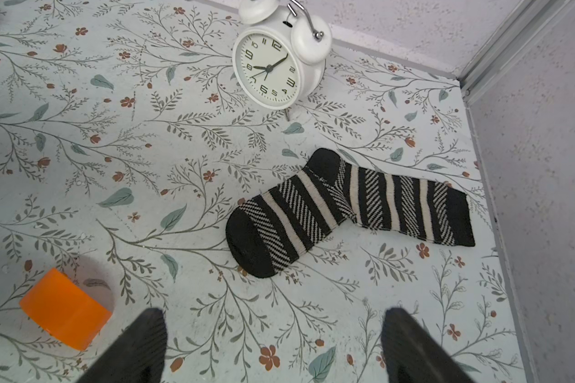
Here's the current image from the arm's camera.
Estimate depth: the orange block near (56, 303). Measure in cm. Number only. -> 23.6
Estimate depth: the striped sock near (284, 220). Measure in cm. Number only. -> 34.0
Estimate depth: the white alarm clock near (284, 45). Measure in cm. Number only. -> 33.8
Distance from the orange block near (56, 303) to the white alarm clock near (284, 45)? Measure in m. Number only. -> 0.301
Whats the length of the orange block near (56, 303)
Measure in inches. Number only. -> 2.4
